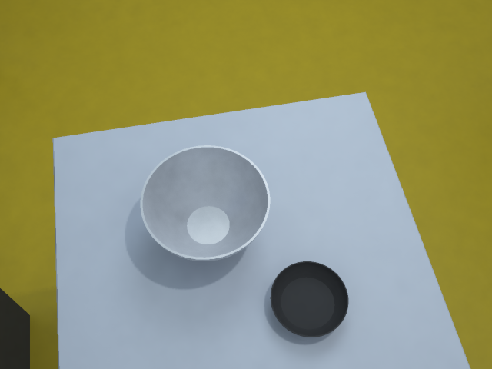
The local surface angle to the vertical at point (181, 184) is 38°.
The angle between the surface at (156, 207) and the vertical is 32°.
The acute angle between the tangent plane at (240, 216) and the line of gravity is 43°.
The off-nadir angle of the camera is 30°.
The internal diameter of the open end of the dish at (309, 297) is 10.0 cm.
